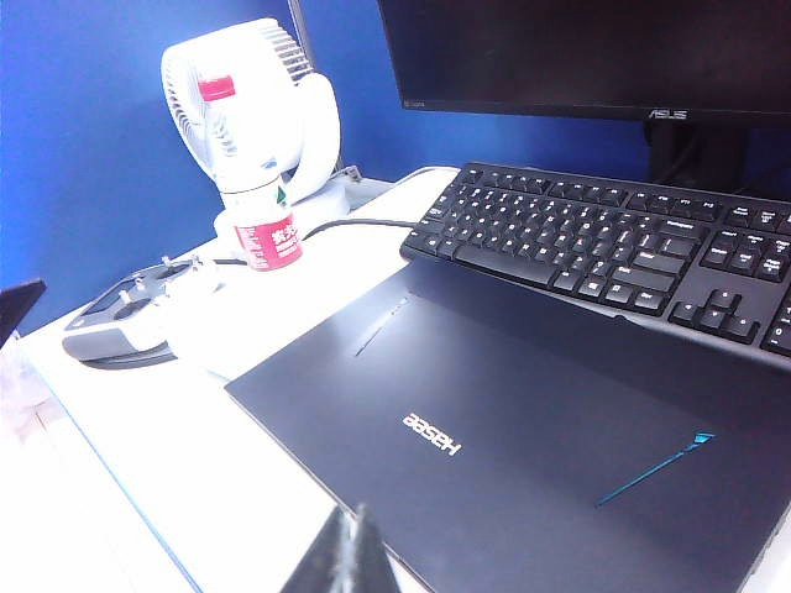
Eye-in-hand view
Prompt: whats the distance to the black laptop at (532,457) from the gripper fingers
A: 266 millimeters
B: 536 millimeters
Response: A

Prompt: whats the distance to the separate black keyboard at (617,248) from the gripper fingers
A: 445 millimeters
B: 260 millimeters
Response: A

